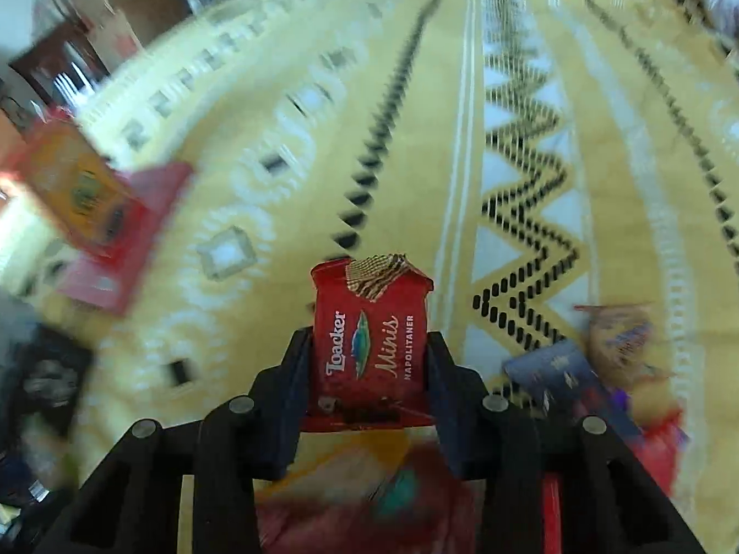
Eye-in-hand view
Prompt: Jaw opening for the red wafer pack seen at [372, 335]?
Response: 3.8 cm

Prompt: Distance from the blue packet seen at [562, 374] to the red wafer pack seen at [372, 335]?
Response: 11.9 cm

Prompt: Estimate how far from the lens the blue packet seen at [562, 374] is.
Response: 15.4 cm

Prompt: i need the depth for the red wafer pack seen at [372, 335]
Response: 11.3 cm

